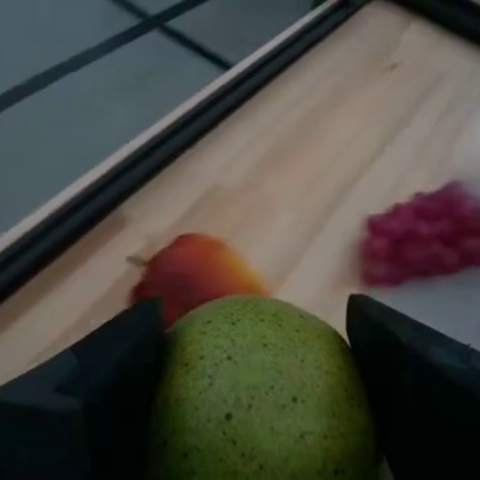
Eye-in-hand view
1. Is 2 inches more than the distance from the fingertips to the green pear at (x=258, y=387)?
Yes.
